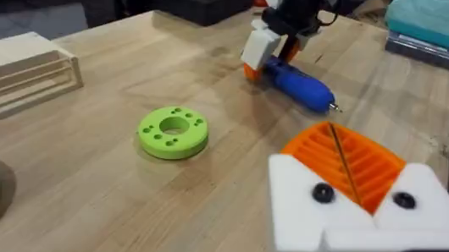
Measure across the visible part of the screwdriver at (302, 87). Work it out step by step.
Real size ~ 4.4 cm
Edges: (295, 99), (310, 76)
Size in pixels = sqrt((310 - 295)**2 + (99 - 76)**2) = 27 px
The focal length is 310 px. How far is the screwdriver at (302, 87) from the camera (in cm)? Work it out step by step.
Distance from the camera = focal length * real size / size in pixels = 310 * 4.4 / 27 = 50.5 cm
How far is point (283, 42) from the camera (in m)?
0.701
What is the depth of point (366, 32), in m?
0.844
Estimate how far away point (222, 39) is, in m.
0.681
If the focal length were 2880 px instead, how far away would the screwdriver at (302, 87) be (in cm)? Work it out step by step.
Distance from the camera = focal length * real size / size in pixels = 2880 * 4.4 / 27 = 469.3 cm
